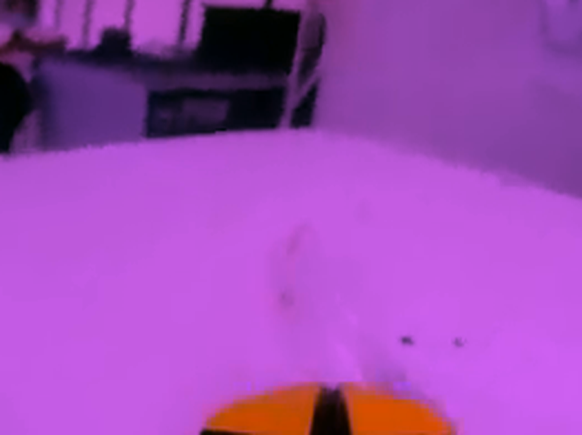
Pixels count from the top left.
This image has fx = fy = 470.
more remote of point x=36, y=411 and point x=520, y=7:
point x=520, y=7
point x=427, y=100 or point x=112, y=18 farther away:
point x=112, y=18
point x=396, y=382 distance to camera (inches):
10
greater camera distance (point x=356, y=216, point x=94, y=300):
point x=356, y=216
